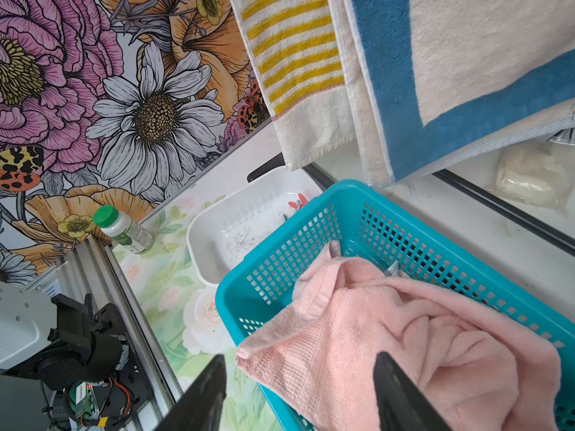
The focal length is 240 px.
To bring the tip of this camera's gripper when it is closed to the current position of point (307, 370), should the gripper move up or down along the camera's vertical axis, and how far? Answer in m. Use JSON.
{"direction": "down", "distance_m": 0.104}

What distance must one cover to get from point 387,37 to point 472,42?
7.8cm

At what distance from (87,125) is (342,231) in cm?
51.9

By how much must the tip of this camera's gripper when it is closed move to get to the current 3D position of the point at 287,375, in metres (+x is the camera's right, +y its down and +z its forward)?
(-0.005, 0.106, 0.161)

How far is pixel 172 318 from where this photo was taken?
16.82 inches

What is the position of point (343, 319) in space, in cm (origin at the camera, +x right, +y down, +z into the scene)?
(6.6, 11.6, 27.8)

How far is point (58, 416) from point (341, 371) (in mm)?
445

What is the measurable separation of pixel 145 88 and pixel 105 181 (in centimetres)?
20.5

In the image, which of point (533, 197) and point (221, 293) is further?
point (533, 197)

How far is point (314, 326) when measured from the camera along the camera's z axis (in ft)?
0.92

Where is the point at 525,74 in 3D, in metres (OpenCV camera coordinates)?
(0.243, -0.133, 0.238)

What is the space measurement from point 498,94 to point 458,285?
206mm

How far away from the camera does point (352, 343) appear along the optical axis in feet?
0.85

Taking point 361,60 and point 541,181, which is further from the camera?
point 541,181

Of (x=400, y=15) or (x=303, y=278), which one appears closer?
(x=400, y=15)

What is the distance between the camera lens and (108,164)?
54.2 centimetres

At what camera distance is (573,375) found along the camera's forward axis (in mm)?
210

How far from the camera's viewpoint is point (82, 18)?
42.6 cm

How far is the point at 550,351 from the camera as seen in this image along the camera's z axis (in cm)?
21.1

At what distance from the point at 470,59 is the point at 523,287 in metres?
0.30

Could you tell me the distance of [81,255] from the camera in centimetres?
56.0

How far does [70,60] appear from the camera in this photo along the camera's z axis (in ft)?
1.44

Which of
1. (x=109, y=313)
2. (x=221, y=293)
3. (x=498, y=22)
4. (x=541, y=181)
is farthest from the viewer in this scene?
(x=109, y=313)

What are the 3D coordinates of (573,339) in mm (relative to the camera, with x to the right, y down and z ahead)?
(265, 107, 205)

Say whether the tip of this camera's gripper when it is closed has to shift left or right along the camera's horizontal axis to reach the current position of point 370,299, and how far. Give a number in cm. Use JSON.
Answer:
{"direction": "right", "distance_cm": 9.2}

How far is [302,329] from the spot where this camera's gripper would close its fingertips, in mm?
198

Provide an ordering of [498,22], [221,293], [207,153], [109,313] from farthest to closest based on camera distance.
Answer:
[207,153]
[109,313]
[221,293]
[498,22]
